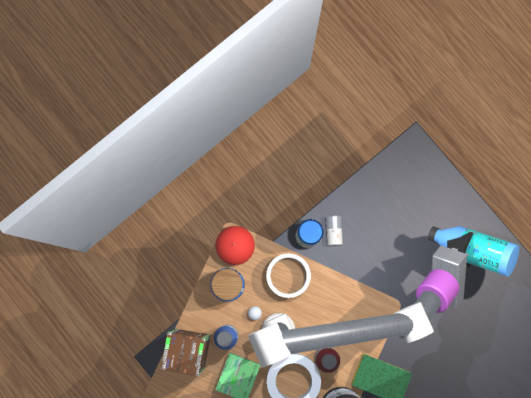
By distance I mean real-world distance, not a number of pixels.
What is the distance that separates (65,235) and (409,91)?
1.06 m

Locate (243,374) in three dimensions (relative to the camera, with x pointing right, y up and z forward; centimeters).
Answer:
(-4.6, -36.8, 203.8)

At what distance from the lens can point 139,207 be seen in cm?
271.6

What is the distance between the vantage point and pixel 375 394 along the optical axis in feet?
6.65

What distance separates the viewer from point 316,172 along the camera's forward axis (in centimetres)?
272.7

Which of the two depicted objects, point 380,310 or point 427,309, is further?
point 380,310

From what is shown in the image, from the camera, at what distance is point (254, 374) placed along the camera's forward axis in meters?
2.04

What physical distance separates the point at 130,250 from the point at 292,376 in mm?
807

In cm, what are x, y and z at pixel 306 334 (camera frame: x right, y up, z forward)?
(6.9, -22.7, 162.7)

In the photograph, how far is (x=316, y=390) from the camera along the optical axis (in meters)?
2.02

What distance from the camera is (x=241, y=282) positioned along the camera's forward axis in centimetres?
198.2

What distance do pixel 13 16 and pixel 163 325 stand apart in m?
0.98

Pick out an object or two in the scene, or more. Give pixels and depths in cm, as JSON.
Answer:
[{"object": "jar", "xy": [227, 284], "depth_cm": 198.1}, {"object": "bottle", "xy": [327, 360], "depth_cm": 195.9}]

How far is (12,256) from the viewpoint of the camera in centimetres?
270.3

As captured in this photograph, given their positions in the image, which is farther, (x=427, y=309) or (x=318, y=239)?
(x=318, y=239)

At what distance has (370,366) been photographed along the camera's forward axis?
6.668ft

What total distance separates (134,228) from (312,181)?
0.51 m

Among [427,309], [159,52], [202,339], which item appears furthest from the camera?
[159,52]
